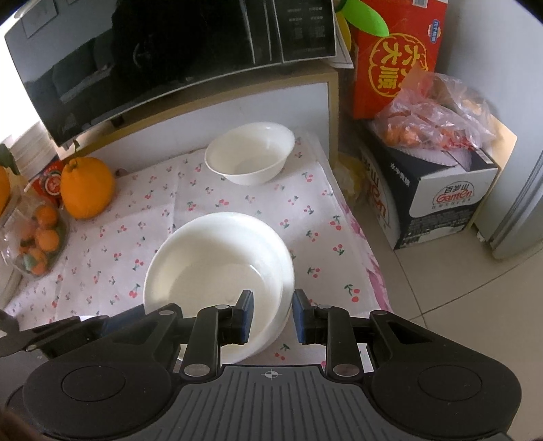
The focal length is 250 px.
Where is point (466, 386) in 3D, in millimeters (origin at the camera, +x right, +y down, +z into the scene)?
(47, 39, 38)

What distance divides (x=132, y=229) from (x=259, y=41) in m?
0.308

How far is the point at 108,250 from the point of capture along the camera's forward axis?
12.02 inches

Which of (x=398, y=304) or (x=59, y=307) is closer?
(x=59, y=307)

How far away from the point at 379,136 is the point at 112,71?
528 millimetres

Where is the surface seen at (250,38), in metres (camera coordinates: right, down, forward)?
(-0.027, -0.238, 0.270)

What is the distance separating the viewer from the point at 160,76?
0.286m

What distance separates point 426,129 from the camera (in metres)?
0.407

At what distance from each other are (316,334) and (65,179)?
40.7 centimetres

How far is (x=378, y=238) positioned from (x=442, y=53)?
55.4cm

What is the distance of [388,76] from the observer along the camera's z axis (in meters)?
0.469

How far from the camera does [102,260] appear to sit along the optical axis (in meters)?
0.296

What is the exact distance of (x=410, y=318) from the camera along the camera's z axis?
487 mm

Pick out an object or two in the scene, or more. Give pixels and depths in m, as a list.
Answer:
- large white bowl (217, 262): 0.196 m

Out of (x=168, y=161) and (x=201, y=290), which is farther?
(x=168, y=161)

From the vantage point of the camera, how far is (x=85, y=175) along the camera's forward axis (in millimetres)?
309

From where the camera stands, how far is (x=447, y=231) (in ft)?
1.858
